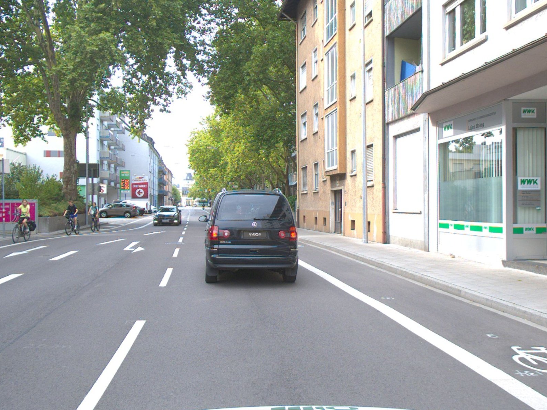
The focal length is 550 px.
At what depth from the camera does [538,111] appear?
11.6 metres

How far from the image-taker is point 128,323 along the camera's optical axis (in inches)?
276

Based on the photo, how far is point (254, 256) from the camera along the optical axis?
9452 millimetres

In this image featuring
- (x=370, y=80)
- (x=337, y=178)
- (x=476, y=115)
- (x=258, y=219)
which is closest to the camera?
(x=258, y=219)

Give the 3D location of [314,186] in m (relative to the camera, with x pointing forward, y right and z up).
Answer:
(29.68, 2.18, 0.96)

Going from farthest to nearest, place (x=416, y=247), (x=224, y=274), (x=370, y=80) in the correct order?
(x=370, y=80), (x=416, y=247), (x=224, y=274)

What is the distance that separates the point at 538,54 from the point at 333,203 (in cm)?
1662

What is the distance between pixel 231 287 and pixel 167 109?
4139cm

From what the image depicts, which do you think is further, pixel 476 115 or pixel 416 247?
pixel 416 247

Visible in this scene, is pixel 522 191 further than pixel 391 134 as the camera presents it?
No

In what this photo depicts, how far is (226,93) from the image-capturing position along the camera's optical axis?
128 ft

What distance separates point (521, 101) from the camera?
11.6 metres

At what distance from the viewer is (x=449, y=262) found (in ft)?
41.5

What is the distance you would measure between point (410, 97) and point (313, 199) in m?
13.9

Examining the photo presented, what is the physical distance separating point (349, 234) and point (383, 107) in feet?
19.9

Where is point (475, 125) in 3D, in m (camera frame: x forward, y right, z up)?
(12.93, 4.76, 1.79)

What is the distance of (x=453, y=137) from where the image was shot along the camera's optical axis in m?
14.0

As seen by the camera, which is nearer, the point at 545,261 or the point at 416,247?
the point at 545,261

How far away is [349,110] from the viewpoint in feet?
75.2

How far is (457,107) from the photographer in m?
13.7

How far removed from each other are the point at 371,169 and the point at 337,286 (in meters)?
10.9

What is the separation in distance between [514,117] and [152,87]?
43592 mm

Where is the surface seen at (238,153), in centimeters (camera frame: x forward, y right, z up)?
(6014, -385, 533)
